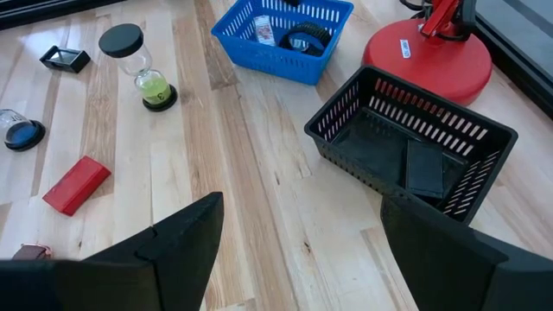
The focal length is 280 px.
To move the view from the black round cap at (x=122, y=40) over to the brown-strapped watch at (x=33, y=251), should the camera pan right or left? left
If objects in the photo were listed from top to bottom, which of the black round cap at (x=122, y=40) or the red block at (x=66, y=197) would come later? the red block
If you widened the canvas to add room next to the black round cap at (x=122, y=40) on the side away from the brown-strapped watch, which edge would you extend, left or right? right
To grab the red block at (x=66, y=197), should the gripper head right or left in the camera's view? left
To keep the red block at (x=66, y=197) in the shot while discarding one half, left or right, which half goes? right
